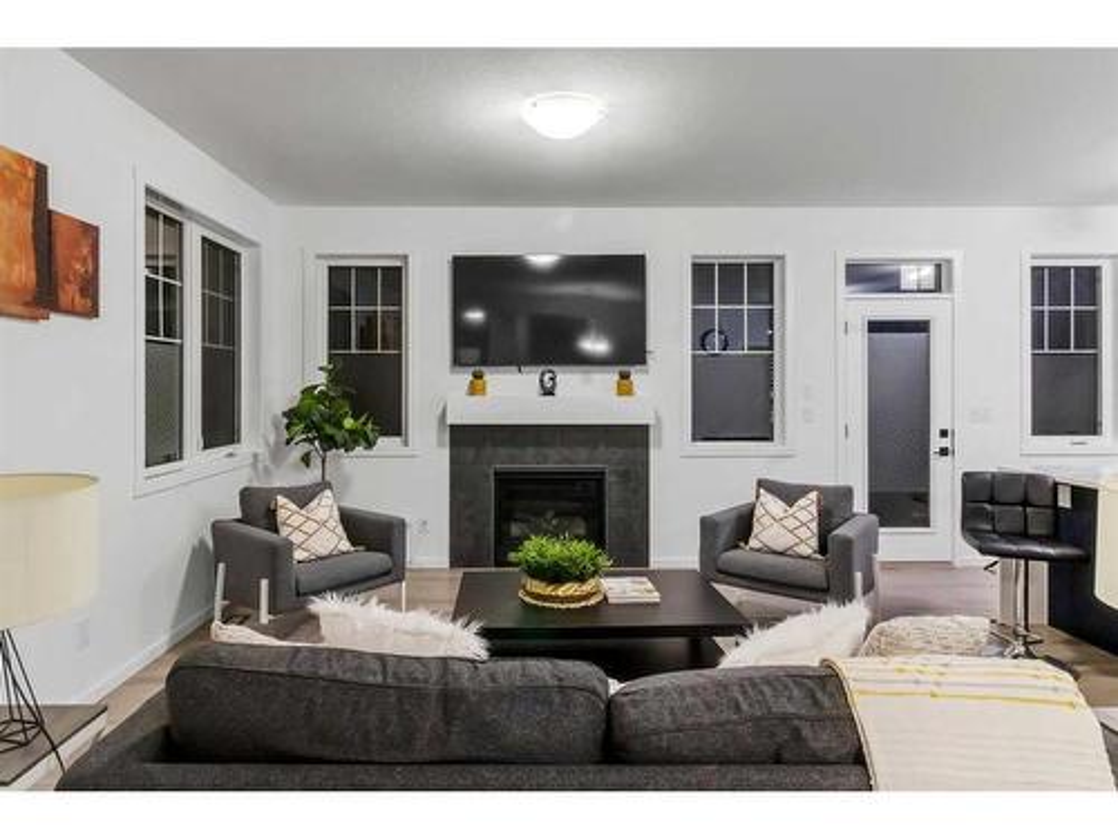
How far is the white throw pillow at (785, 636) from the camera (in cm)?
162.1
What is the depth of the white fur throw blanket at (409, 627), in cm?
162.0
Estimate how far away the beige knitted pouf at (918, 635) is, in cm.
158.4
